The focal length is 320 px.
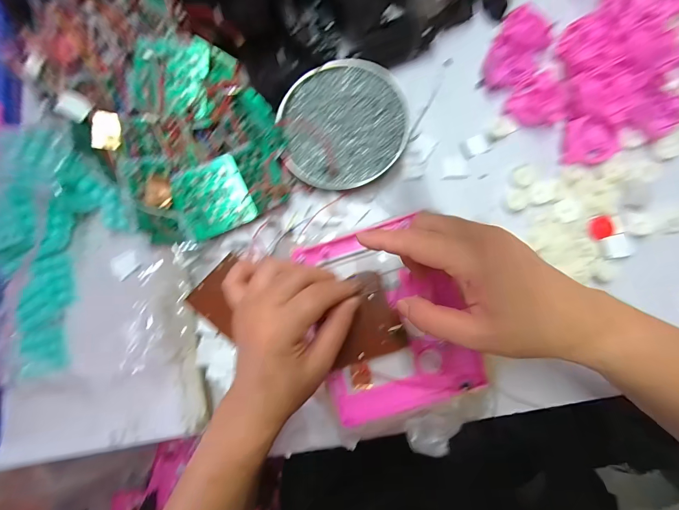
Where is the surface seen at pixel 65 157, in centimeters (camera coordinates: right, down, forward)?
(-28.2, -10.0, 32.6)

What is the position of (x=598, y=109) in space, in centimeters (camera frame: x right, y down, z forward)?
(24.4, -13.7, 29.9)

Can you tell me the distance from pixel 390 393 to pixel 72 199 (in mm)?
397

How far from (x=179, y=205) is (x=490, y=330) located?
0.30m

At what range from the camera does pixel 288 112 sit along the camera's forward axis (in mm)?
345

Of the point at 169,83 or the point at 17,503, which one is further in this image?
the point at 17,503

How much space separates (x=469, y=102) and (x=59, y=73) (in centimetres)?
42.5

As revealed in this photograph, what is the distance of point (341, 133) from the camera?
0.34 meters

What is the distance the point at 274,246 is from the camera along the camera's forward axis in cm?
33.5

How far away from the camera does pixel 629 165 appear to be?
1.029ft

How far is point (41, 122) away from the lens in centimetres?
31.8

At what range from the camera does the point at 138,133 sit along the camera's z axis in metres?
0.32

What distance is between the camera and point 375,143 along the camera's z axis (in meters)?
0.34

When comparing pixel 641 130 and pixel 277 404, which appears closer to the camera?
pixel 277 404

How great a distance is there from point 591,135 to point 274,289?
0.33 meters

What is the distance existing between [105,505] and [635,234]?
1.35 meters

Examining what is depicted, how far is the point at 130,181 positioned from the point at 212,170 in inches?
3.09

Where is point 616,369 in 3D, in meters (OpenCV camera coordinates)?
(0.161, 0.067, 0.184)

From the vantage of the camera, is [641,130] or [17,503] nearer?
[641,130]

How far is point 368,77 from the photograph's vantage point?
1.098 ft

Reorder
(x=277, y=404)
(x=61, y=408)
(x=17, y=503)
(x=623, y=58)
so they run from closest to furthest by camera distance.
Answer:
(x=277, y=404)
(x=623, y=58)
(x=61, y=408)
(x=17, y=503)

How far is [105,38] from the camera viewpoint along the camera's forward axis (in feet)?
1.02

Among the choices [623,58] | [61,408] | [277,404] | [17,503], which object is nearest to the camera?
[277,404]
